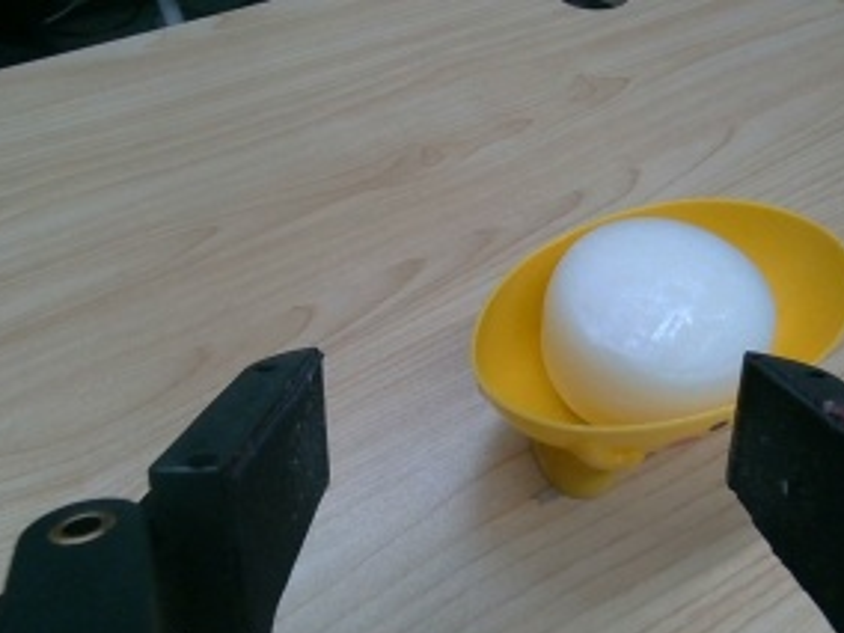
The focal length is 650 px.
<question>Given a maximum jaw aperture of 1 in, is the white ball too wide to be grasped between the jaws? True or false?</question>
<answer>true</answer>
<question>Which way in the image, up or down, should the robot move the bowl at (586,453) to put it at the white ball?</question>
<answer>up</answer>
